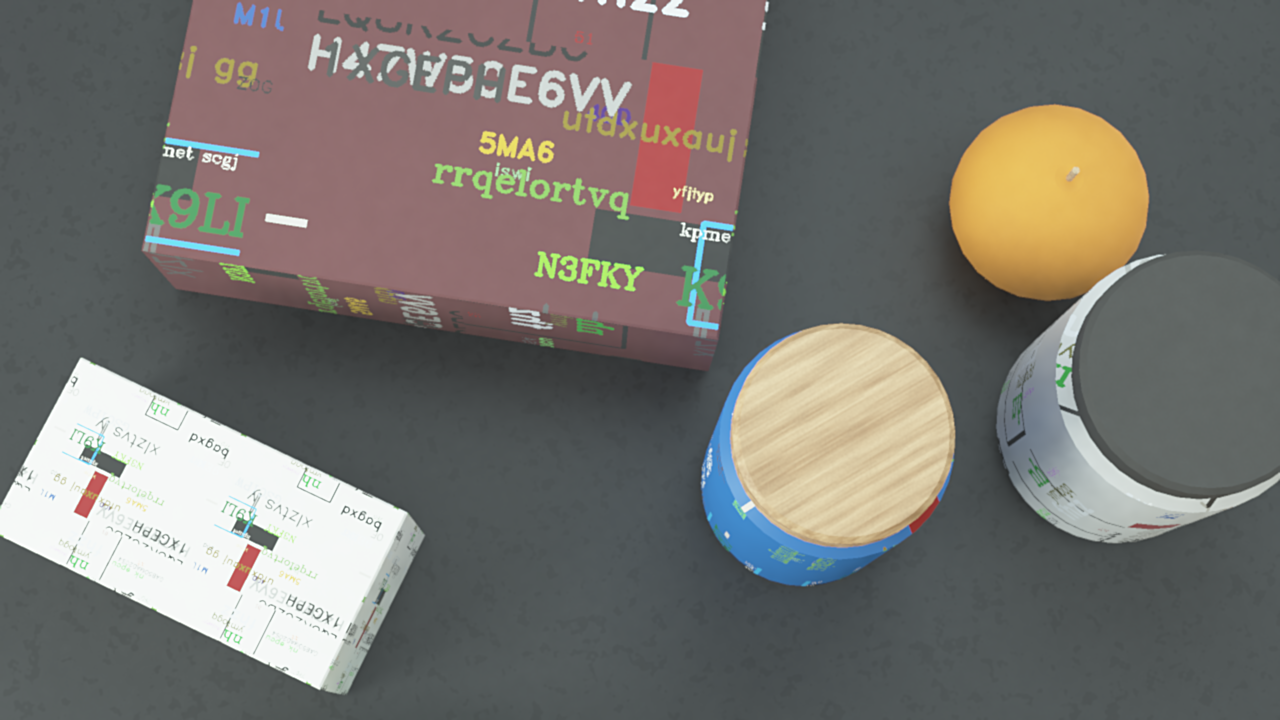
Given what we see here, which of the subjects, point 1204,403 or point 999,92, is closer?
point 1204,403

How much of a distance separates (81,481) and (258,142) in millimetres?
134

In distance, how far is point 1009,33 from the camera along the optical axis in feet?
2.60

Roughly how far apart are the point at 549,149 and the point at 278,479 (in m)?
0.15

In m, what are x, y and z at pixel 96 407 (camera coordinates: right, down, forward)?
(-0.183, 0.016, 0.683)

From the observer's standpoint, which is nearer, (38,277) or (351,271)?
(351,271)

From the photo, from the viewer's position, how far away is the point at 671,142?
2.358 feet

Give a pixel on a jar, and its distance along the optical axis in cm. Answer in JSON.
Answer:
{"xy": [1149, 399], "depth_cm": 64.1}

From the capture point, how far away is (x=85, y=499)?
67.7 centimetres

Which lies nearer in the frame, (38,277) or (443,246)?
(443,246)

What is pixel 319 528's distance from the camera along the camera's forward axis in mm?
677

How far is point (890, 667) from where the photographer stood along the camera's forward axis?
0.75 meters

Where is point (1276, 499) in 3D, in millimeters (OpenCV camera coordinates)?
(239, 52, 762)

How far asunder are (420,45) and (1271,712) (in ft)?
1.29

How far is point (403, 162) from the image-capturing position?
715 mm

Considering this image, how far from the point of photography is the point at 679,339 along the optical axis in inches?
28.18

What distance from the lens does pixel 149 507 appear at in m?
0.68

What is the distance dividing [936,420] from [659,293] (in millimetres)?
123
